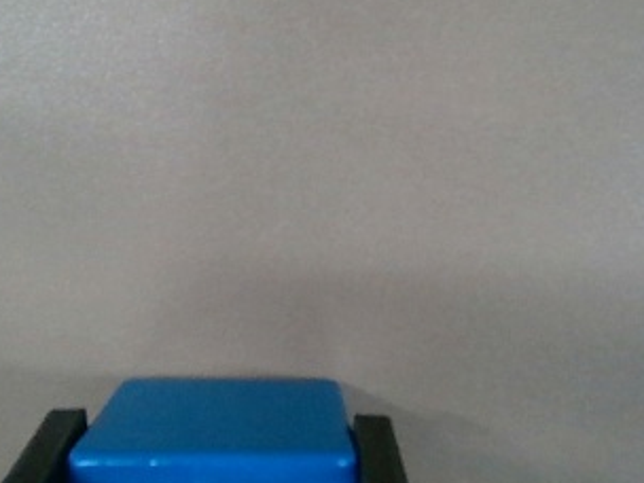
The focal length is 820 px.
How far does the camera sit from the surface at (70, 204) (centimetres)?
Approximately 17.6 centimetres.
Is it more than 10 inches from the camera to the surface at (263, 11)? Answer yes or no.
No.
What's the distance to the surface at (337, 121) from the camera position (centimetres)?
Approximately 17.4 centimetres.
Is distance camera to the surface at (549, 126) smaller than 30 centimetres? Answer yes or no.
Yes.
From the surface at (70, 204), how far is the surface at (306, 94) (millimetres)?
Approximately 56 millimetres.
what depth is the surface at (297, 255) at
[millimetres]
Approximately 177 millimetres.
